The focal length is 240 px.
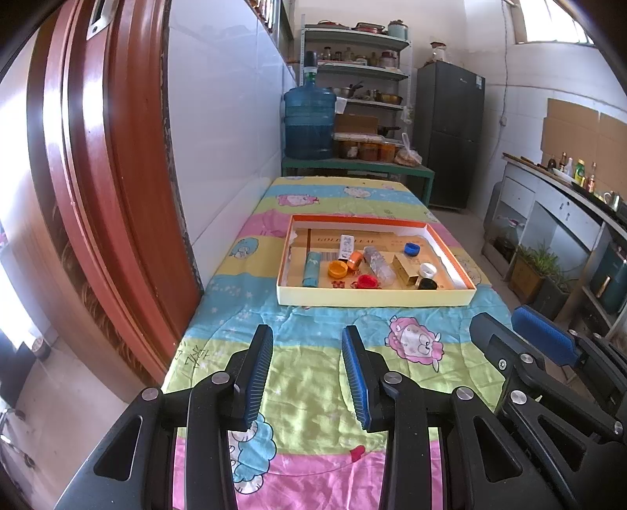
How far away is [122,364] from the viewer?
34.9 cm

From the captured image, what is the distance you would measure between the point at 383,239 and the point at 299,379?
339 millimetres

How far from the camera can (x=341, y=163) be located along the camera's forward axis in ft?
3.640

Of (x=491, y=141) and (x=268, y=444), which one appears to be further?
(x=491, y=141)

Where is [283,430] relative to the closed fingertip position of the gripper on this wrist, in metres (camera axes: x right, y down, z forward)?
(-0.023, 0.116, 0.060)

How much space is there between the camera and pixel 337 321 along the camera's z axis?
305 mm

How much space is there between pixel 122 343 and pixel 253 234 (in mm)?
347

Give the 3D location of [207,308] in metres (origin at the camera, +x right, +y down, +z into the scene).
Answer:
(-0.142, 0.055, 0.314)

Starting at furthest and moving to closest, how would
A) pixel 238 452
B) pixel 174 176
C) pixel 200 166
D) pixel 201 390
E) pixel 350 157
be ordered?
1. pixel 350 157
2. pixel 200 166
3. pixel 174 176
4. pixel 238 452
5. pixel 201 390

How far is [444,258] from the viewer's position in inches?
15.95

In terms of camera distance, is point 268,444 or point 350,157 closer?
point 268,444

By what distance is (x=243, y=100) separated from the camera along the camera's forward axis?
0.443m

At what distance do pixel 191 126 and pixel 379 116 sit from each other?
2.332 metres

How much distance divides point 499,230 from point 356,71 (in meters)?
1.841

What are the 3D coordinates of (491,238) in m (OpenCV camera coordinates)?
(1.307, -0.219, 1.369)

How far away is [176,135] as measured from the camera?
0.740 feet

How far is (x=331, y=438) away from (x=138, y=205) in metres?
0.289

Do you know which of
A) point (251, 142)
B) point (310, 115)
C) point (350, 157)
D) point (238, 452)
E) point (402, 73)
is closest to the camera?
point (238, 452)

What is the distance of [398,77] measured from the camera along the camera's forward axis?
5.384ft

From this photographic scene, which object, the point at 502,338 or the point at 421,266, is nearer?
the point at 502,338

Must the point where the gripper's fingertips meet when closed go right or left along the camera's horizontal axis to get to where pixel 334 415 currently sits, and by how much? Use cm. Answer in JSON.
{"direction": "right", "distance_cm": 2.5}

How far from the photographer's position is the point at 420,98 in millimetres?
1674

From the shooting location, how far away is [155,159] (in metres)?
0.199

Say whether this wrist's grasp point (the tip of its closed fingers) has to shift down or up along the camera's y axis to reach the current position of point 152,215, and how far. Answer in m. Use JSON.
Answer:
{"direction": "up", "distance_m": 0.092}

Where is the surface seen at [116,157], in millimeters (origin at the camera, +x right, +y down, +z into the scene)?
(-172, -100, 147)

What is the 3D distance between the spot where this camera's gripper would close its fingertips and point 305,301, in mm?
190

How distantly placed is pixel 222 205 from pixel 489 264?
1.686m
